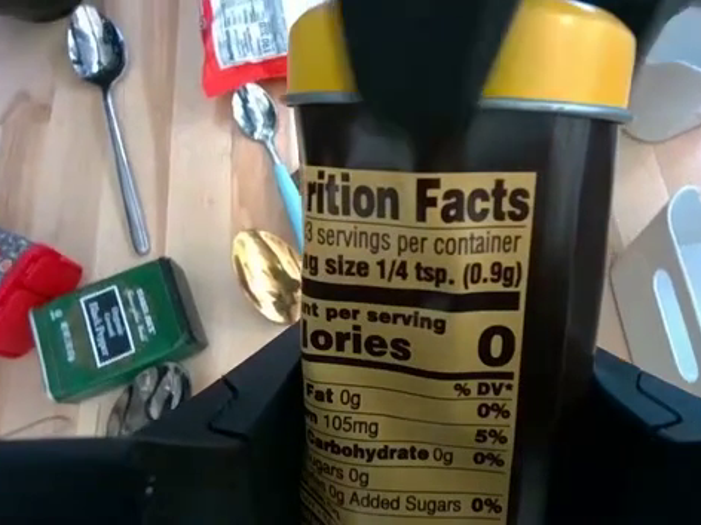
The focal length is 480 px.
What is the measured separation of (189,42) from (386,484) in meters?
0.408

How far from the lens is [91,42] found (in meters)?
0.365

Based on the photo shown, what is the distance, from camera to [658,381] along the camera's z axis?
70 mm

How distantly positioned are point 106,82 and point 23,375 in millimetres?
216

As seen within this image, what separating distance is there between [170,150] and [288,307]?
6.03 inches

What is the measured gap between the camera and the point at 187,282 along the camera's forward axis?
0.320 m

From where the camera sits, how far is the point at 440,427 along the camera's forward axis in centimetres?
6.2

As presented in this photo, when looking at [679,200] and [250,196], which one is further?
[250,196]

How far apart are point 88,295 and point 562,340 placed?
29.1 centimetres

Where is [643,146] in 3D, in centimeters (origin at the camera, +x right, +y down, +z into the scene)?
(21.7, -8.6, 34.2)

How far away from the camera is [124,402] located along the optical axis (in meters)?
0.285

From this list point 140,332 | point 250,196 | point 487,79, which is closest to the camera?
point 487,79

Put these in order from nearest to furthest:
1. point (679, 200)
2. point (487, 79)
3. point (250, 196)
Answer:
point (487, 79) → point (679, 200) → point (250, 196)

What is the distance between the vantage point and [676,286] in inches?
9.12

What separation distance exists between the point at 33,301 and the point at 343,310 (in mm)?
288

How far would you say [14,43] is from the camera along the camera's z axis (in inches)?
15.56

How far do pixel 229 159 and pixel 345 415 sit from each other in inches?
12.36

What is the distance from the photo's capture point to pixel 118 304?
28.7cm

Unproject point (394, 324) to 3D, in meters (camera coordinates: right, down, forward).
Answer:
(0.006, 0.008, 0.061)

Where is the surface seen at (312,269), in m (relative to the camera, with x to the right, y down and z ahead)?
(-0.005, 0.001, 0.063)

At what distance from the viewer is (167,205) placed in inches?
13.41

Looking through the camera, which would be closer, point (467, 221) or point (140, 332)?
point (467, 221)

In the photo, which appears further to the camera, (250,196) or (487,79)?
(250,196)
